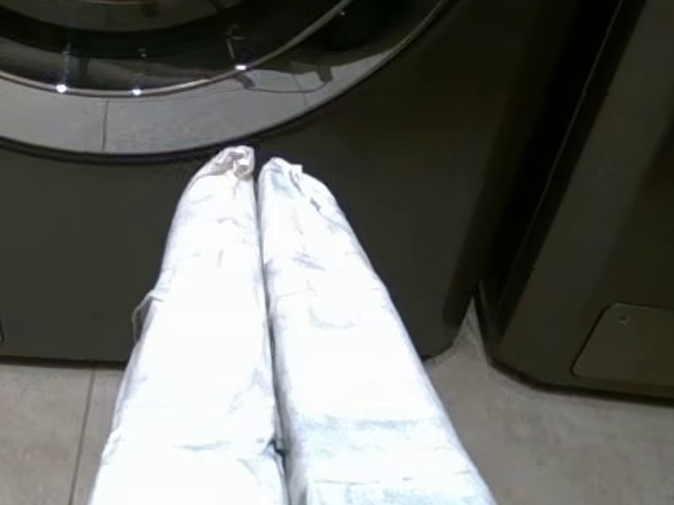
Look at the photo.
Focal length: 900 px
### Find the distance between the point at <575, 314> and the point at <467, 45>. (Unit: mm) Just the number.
312

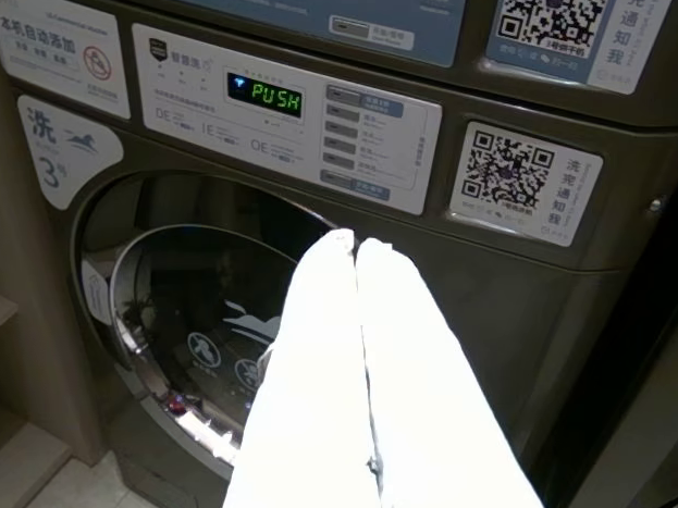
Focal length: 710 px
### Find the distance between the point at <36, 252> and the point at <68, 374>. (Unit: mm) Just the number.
282

